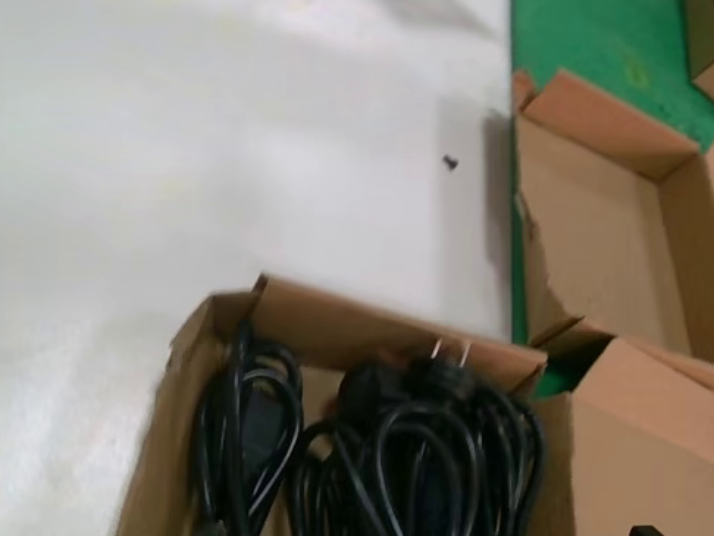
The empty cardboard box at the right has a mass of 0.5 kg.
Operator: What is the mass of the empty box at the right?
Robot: 0.5 kg
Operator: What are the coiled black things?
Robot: power cords
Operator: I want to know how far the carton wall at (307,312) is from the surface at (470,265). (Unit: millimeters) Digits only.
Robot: 172
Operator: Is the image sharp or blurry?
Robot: somewhat blurry
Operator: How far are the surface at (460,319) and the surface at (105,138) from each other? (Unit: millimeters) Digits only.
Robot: 251
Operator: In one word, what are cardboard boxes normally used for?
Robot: storage
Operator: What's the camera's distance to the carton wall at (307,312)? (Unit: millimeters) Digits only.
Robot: 290
